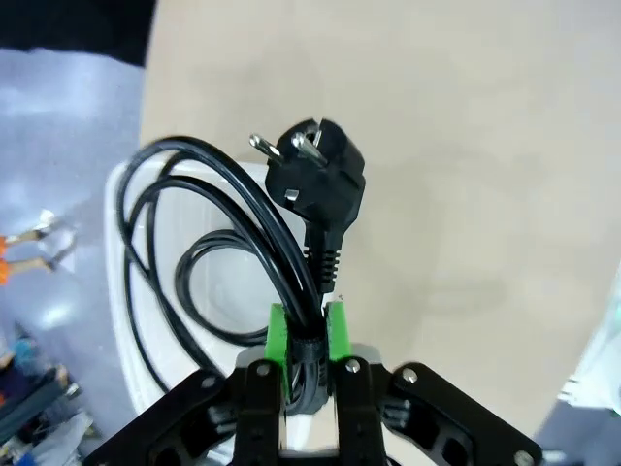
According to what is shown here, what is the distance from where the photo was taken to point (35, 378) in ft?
7.408

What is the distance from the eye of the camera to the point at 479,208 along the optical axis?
1.052 feet

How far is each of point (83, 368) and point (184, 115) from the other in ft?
8.191

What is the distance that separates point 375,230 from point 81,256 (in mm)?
1927

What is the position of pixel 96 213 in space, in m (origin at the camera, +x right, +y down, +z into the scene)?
(-1.098, -0.135, 1.586)

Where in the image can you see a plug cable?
[315, 185]

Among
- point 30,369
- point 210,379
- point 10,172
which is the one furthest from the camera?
point 30,369

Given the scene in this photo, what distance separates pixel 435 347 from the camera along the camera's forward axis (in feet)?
1.223

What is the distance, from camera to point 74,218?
1.639 m

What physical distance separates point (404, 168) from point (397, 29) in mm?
139

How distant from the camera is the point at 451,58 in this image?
28.7cm

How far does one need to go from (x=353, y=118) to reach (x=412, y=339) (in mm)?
247

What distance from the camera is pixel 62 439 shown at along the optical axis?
197.2cm

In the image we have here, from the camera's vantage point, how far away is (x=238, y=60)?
0.335m

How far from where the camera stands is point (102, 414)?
2178mm

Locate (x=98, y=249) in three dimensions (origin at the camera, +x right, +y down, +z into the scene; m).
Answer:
(-1.130, 0.058, 1.654)

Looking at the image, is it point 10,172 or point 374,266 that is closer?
point 374,266

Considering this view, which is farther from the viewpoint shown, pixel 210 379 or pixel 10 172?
pixel 10 172
